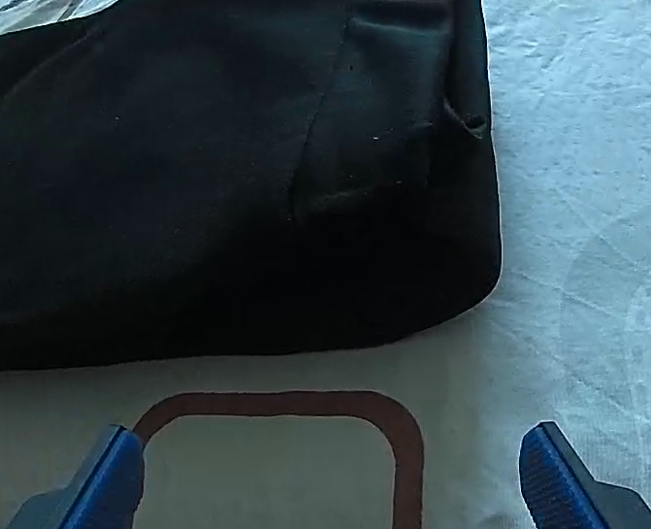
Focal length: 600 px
Seen from the camera, the pants located at (172, 172) lies at a depth of seven inches.
Of the two, the spot at pixel (530, 415) and the spot at pixel (172, 0), the farther is the spot at pixel (172, 0).
From the lens, the spot at pixel (52, 208) is about eight inches away.
Looking through the camera, the spot at pixel (37, 243) is about seven inches away.
The 3D distance between the pants located at (172, 172) and the spot at pixel (507, 320) comes to five inches.
Measured in 3D, the distance from the spot at pixel (52, 208) to the spot at pixel (533, 192) is seven inches.
